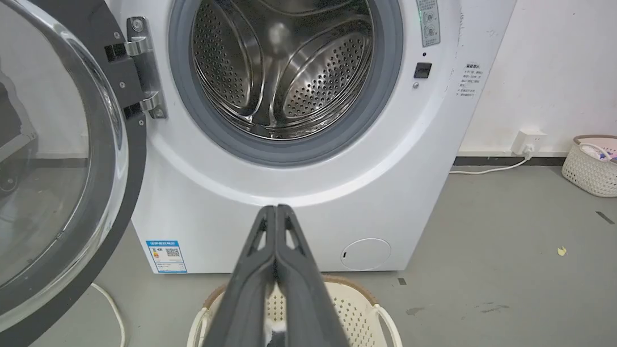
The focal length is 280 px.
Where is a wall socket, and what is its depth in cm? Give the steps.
Position in the image: (531, 138)
Edge pixels: (522, 155), (534, 130)
Size in pixels = √((534 − 522)² + (155 − 130)²) = 28 px
Actual size ≈ 10.0 cm
Depth = focal length × actual size ÷ size in pixels = 280 × 10.0 ÷ 28 = 100.0 cm
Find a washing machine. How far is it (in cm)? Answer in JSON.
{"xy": [165, 114], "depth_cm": 44.1}
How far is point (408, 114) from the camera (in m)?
0.45
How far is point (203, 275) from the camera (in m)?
0.68
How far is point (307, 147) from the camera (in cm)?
49.4
